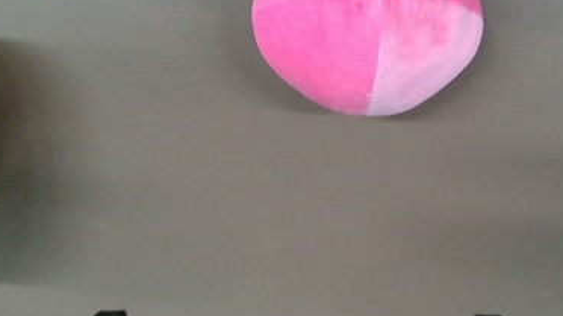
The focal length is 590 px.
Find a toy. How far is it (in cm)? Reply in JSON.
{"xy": [367, 15], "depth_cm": 40.2}
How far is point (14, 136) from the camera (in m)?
0.579
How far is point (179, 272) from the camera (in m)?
0.603
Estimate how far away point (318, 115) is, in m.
0.566
